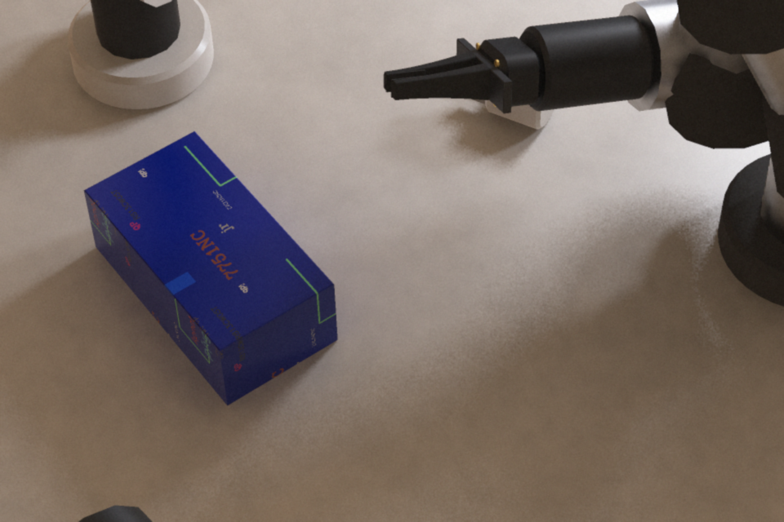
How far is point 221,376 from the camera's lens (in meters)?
1.347

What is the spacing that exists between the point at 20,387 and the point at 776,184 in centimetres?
52.9

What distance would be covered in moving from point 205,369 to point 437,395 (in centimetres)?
15.9

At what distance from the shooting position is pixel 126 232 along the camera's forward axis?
4.539ft

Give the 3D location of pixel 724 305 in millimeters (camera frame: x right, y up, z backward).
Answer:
(234, -31, -1419)

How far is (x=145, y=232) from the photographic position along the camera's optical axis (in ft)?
4.539

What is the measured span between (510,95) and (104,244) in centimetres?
32.6

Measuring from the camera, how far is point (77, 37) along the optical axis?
5.059ft

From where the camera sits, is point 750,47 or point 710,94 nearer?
point 750,47

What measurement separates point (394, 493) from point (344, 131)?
1.057 feet

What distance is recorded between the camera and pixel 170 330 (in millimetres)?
1400

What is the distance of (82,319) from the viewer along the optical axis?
142.0cm

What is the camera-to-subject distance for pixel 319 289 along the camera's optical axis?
53.18 inches

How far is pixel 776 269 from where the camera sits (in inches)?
54.85

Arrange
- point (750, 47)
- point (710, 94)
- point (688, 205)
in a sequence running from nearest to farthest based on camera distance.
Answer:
point (750, 47) < point (710, 94) < point (688, 205)

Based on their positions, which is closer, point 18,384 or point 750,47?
point 750,47

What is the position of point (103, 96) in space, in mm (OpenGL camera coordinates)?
(-220, 125, -1536)

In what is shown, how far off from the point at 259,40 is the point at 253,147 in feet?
0.367

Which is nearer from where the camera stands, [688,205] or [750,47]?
[750,47]

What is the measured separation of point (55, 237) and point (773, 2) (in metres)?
0.563

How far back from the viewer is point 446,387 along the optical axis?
4.524 feet

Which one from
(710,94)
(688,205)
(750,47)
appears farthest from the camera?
(688,205)

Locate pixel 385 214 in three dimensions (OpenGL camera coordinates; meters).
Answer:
(-0.004, 0.034, -1.474)
